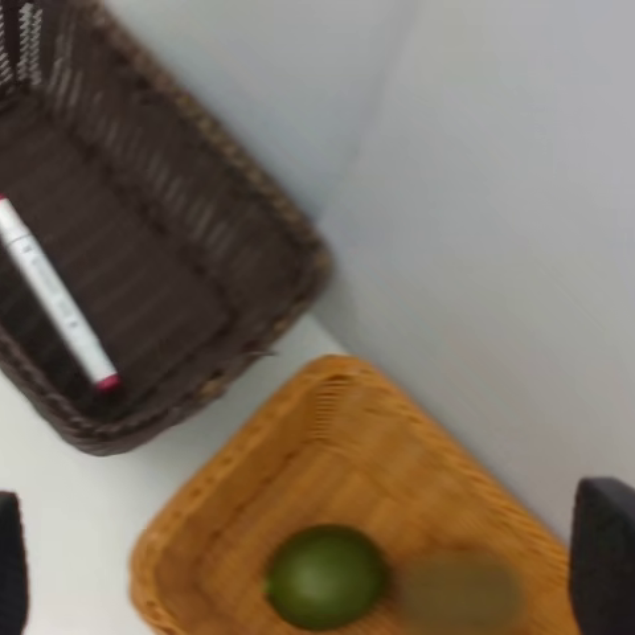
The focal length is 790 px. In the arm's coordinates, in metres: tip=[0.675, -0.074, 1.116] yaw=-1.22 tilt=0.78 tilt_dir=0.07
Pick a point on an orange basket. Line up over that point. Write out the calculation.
Orange basket: at (340, 449)
Spot straight below the gripper: (104, 594)
Error right in the picture ~ 0.154 m
Error up in the picture ~ 0.094 m
Picture right, in the arm's axes = (cos(yaw), sin(yaw)) = (cos(-1.22), sin(-1.22)) = (0.344, -0.939)
Picture up, in the arm's axes = (-sin(yaw), cos(yaw)) = (0.939, 0.344)
Move = error right * picture right + error up * picture up = 0.154 * (0.344, -0.939) + 0.094 * (0.939, 0.344) = (0.141, -0.112) m
Goal = tip + move = (0.675, -0.074) + (0.141, -0.112) = (0.816, -0.186) m
Length of the move = sqrt(0.141**2 + (-0.112)**2) = 0.180 m
Lined up already (within 0.02 m)? 0.180 >= 0.02, so no
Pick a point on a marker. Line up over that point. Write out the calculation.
Marker: at (23, 245)
Spot straight below the gripper: (104, 594)
Error right in the picture ~ -0.067 m
Error up in the picture ~ 0.213 m
Picture right, in the arm's axes = (cos(yaw), sin(yaw)) = (cos(-1.22), sin(-1.22)) = (0.344, -0.939)
Picture up, in the arm's axes = (-sin(yaw), cos(yaw)) = (0.939, 0.344)
Move = error right * picture right + error up * picture up = -0.067 * (0.344, -0.939) + 0.213 * (0.939, 0.344) = (0.177, 0.136) m
Goal = tip + move = (0.675, -0.074) + (0.177, 0.136) = (0.852, 0.062) m
Length of the move = sqrt(0.177**2 + 0.136**2) = 0.223 m
Lined up already (within 0.02 m)? 0.223 >= 0.02, so no
